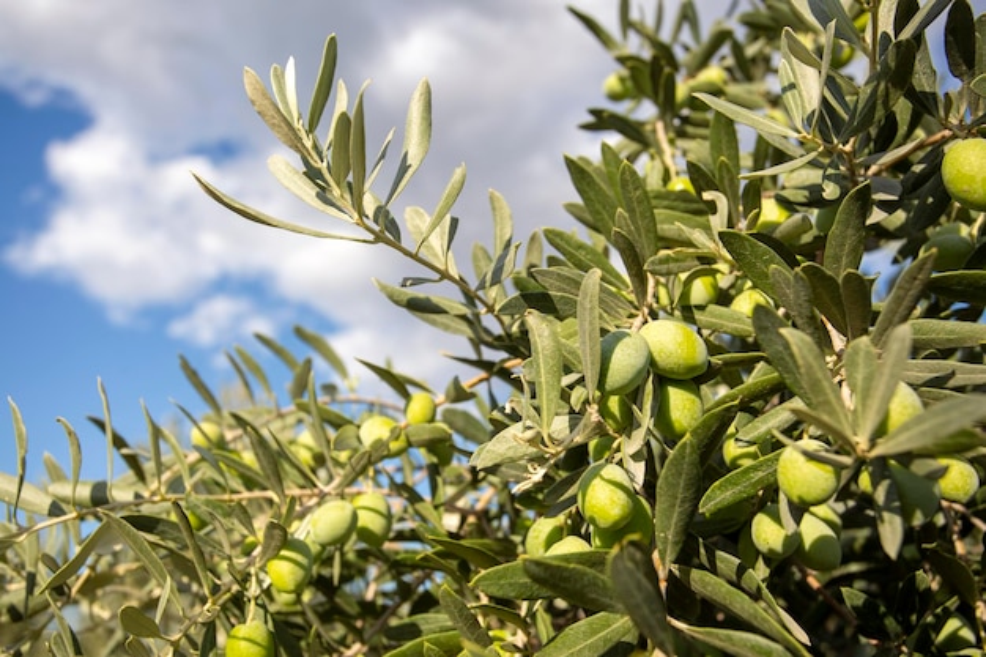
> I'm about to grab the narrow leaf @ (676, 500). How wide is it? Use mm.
Something like 14 mm.
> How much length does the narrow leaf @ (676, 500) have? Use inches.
Maybe 1.8 in.
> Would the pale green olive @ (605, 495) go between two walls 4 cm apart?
Yes.
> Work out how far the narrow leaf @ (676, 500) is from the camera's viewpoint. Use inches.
14.9 in.
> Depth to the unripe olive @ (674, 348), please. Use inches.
The unripe olive @ (674, 348) sits about 15.5 in away.
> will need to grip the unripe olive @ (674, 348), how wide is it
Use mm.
My estimate is 20 mm.
